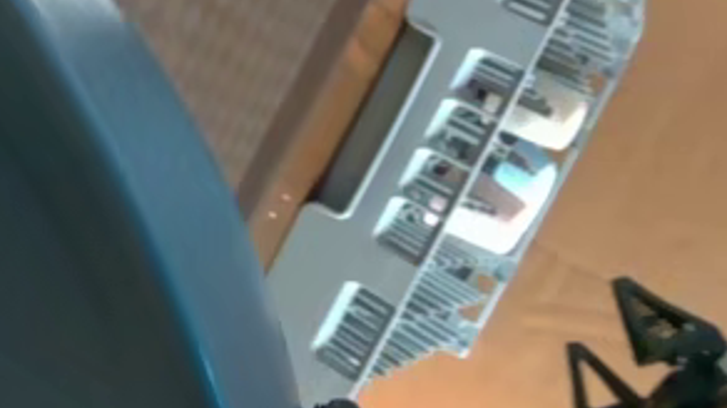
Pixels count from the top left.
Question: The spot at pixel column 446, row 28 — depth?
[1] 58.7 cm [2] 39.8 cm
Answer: 1

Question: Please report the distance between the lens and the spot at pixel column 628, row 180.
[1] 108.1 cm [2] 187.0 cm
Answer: 1

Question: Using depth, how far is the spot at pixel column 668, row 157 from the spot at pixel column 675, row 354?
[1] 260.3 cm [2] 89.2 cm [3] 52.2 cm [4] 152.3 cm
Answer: 3

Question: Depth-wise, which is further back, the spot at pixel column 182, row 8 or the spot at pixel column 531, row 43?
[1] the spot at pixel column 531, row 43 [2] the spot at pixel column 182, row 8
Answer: 1

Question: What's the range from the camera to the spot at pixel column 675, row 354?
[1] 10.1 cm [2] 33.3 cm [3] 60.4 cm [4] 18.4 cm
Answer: 3

